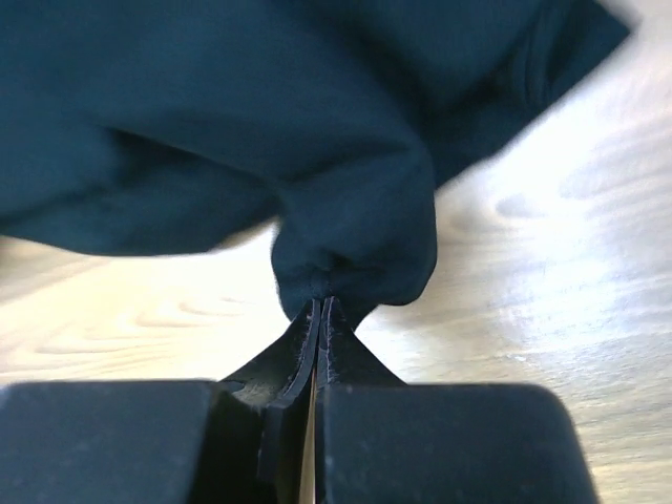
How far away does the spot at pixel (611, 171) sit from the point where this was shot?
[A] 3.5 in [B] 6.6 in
B
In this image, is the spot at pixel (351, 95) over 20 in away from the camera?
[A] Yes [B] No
B
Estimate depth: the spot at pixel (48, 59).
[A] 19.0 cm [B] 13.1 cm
A
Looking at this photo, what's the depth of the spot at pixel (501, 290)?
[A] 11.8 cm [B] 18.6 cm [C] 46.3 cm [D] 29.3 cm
B
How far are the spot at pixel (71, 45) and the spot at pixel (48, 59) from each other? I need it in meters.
0.015 m
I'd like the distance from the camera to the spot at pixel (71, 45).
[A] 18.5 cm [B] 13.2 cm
A
